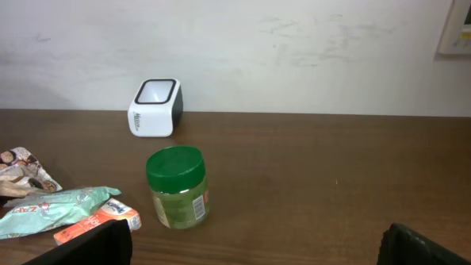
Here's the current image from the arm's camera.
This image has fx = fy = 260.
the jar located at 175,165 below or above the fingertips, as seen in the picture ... above
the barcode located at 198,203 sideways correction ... left: 6.4 cm
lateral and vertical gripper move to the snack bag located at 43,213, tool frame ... left: 24.2 cm / down: 12.6 cm
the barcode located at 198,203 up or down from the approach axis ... down
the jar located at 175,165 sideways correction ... left: 8.7 cm
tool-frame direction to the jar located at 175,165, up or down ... down
